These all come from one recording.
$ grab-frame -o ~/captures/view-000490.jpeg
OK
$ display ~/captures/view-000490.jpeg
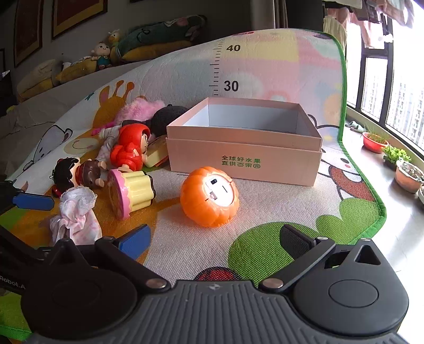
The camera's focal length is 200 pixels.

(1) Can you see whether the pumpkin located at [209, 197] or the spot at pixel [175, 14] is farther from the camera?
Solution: spot at pixel [175, 14]
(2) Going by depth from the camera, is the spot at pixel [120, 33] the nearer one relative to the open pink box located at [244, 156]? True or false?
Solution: false
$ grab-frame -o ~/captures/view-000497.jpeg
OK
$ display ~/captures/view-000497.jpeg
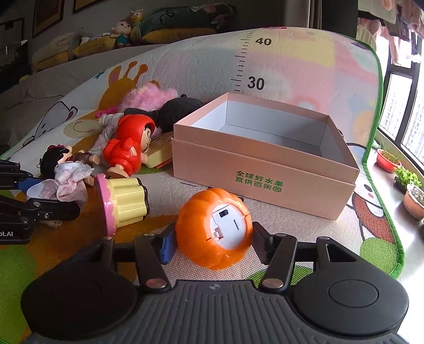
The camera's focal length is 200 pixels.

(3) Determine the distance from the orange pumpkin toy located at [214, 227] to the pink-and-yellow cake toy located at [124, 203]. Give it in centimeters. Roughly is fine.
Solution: 8
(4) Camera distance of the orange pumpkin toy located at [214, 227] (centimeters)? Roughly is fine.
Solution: 11
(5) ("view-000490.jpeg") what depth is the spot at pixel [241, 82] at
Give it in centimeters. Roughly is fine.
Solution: 38
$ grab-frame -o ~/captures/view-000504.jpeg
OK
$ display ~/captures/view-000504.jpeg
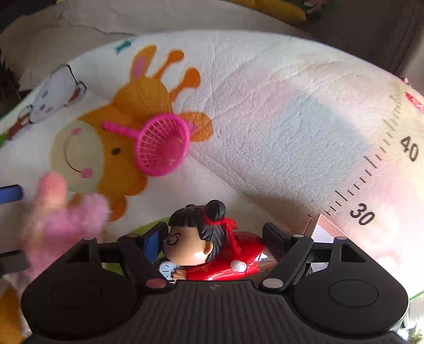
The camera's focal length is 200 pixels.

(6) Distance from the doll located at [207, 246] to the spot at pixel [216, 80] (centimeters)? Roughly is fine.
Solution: 19
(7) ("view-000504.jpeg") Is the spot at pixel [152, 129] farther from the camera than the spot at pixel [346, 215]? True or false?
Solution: true
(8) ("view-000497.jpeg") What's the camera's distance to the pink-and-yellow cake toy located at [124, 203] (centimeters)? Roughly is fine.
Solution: 15
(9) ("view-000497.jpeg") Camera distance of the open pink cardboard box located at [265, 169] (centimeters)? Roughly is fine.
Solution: 18
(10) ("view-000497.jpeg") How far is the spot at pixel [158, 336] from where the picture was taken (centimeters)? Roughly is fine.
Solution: 3
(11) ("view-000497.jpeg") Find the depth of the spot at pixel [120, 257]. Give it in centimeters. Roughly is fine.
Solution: 8
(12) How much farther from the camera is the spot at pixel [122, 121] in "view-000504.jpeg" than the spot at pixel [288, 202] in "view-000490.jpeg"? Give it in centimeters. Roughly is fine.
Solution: 7
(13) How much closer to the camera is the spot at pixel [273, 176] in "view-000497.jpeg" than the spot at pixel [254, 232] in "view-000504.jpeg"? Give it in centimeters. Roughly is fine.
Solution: 5
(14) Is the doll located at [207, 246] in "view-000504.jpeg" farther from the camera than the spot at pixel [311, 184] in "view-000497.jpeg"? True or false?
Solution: false
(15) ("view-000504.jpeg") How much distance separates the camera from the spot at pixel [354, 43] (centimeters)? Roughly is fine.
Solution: 52
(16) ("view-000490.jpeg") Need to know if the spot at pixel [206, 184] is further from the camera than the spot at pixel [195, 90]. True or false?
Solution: false
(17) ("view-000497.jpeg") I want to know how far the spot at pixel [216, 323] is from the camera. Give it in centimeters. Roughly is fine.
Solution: 4
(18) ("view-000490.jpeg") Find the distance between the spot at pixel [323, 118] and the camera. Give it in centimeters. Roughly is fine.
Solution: 37
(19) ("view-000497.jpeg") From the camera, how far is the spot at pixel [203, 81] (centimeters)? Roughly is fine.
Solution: 36
